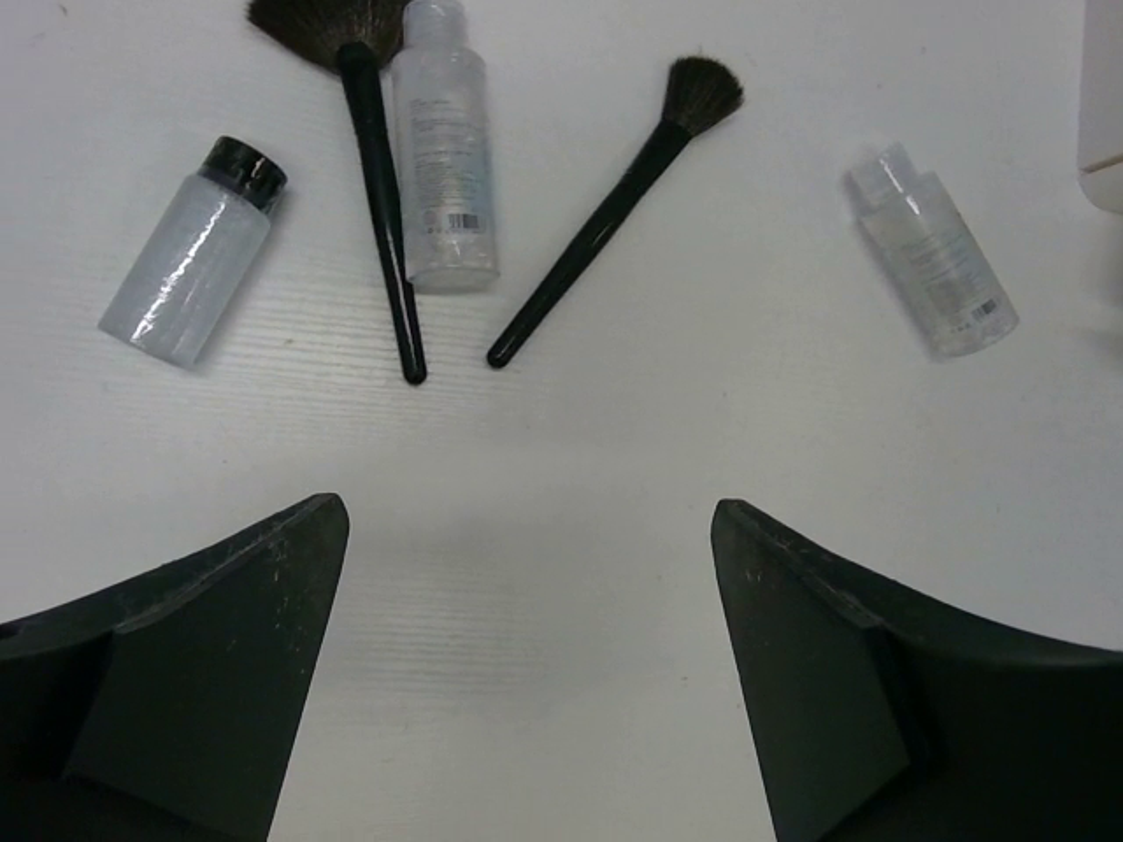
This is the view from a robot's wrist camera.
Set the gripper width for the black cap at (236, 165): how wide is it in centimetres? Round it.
2 cm
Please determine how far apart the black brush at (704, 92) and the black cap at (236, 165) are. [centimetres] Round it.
22 cm
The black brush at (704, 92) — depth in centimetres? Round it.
34 cm
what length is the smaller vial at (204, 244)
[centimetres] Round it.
9 cm
